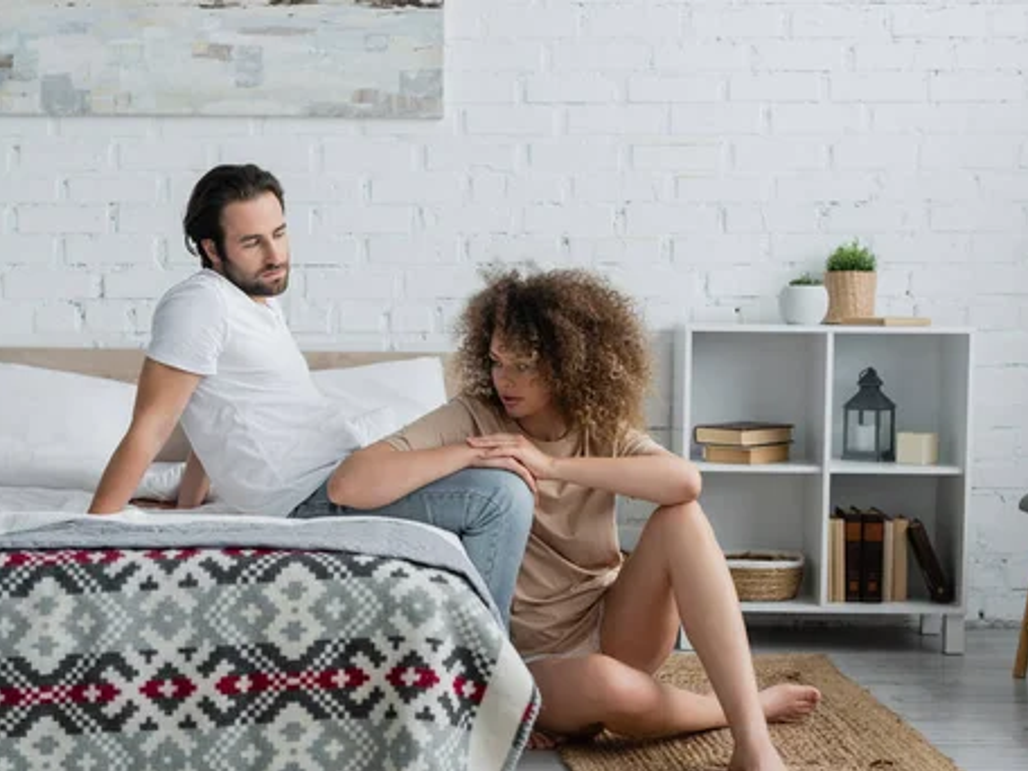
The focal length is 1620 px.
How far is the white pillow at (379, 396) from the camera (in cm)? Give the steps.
Edges: (316, 385), (444, 369)
Physical size ≈ 31.3 cm
Apparent size = sqrt((444 - 316)^2 + (385 - 369)^2) = 129 px
Distance = focal length * physical size / apparent size = 1620 * 31.3 / 129 = 393.1 cm
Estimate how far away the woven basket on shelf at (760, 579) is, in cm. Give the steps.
Edges: (727, 565), (804, 565)
Physical size ≈ 19.2 cm
Apparent size = 804 - 727 = 77 px
Distance = focal length * physical size / apparent size = 1620 * 19.2 / 77 = 403.9 cm
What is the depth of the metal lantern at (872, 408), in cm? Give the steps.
Edges: (871, 367), (869, 460)
Physical size ≈ 23.9 cm
Apparent size = sqrt((871 - 869)^2 + (460 - 367)^2) = 93 px
Distance = focal length * physical size / apparent size = 1620 * 23.9 / 93 = 416.3 cm
